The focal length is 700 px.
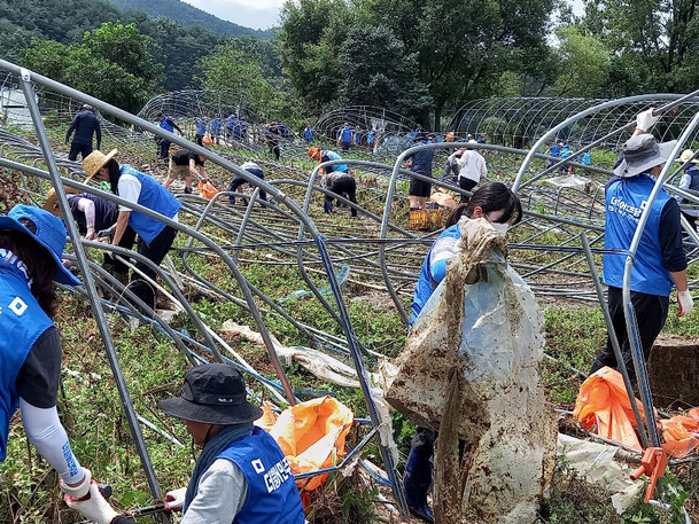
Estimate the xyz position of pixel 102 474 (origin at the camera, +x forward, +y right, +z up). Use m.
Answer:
(2.96, -1.04, -0.90)

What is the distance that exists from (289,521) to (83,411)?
6.16ft

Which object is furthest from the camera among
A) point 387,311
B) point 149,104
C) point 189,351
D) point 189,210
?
point 149,104

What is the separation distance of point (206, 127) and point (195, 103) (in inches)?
31.1

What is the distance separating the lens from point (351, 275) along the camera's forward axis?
24.6 ft

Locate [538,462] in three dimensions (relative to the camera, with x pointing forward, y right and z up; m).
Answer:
(2.54, 0.69, -0.74)

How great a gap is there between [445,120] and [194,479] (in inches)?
1247

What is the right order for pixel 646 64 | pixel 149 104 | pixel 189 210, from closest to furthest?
pixel 189 210, pixel 149 104, pixel 646 64

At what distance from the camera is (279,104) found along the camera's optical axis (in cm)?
3091

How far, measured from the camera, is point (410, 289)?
21.8 ft

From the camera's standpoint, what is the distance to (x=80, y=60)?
30899 millimetres

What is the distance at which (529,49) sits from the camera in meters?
31.4

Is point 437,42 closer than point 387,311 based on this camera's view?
No

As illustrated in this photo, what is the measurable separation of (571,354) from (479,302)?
3.14 m

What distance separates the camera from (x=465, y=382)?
97.7 inches

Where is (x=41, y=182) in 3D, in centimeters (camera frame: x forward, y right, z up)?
(783, -342, 88)

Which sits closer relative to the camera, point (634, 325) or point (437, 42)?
point (634, 325)

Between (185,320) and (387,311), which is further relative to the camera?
(387,311)

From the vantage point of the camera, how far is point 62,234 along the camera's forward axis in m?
2.13

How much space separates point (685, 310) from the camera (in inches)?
152

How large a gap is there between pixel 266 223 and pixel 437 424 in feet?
19.5

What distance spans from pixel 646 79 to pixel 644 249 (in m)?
27.9

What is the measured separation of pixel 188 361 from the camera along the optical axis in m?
4.28
